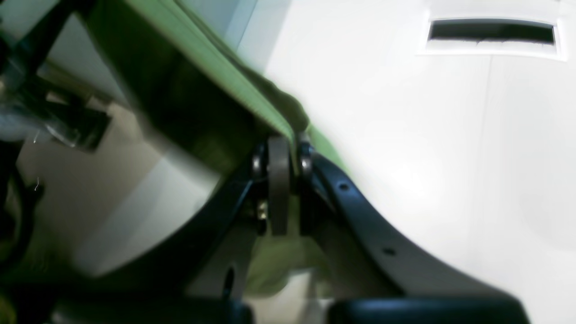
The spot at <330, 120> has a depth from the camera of 18.4 inches.
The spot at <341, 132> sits 17.8 inches from the camera.
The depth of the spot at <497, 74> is 15.5 inches.
